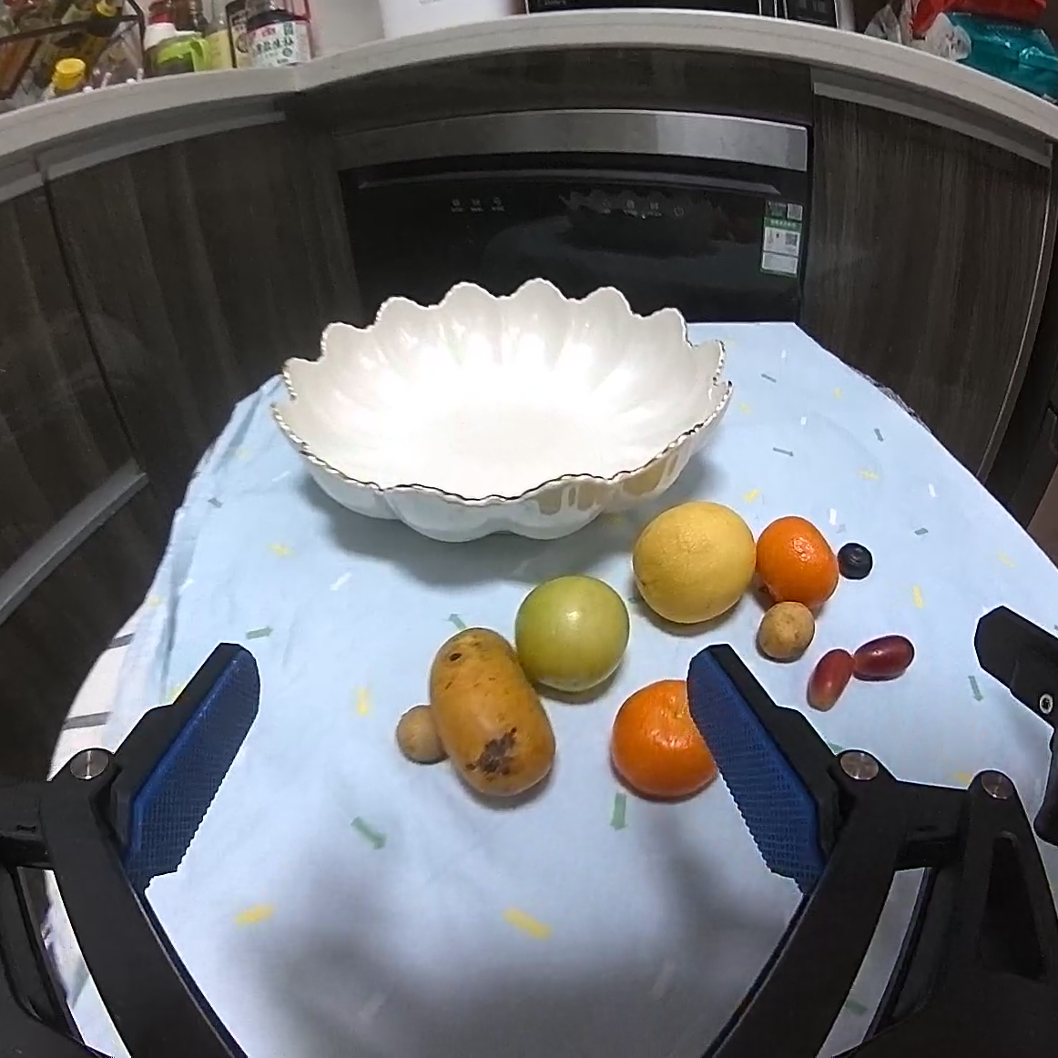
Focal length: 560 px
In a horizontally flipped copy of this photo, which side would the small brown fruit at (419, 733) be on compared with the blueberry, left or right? Right.
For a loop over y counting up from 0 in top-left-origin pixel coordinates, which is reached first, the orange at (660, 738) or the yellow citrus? The yellow citrus.
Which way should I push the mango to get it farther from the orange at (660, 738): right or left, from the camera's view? Left.
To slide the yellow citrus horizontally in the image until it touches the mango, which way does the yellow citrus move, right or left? Left.
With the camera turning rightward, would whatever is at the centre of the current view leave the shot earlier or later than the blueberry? Earlier.
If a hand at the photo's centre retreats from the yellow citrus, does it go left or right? Left.
